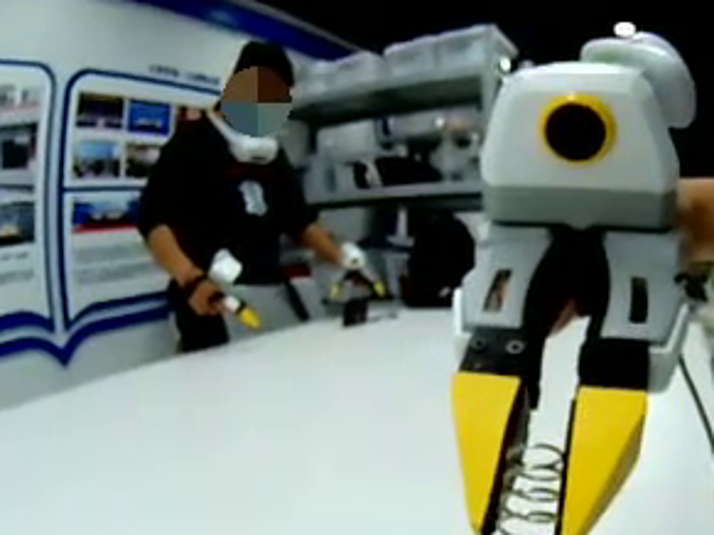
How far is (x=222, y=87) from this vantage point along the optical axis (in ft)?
8.95

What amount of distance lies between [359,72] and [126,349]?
1791 millimetres

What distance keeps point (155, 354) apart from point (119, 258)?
50.1 centimetres

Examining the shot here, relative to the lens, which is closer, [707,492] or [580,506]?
[580,506]

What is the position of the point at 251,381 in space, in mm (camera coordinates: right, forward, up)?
(-209, 976, -209)

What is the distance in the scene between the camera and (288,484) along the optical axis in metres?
0.53

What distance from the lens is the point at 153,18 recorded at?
2317mm

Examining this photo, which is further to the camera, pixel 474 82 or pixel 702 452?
pixel 474 82

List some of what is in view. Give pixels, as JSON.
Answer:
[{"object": "silver coil spring", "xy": [531, 509]}]

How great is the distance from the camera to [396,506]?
465 millimetres

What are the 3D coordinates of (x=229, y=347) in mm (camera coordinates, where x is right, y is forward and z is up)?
(-342, 1339, -196)

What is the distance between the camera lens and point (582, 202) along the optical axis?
183mm

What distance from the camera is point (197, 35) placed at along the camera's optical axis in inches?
100.61

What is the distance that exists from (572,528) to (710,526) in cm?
37.5

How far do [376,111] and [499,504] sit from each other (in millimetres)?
3038

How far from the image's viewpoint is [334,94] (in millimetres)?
2760

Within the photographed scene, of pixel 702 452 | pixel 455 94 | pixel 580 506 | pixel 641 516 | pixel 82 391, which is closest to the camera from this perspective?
pixel 580 506

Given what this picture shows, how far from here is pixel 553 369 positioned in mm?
919
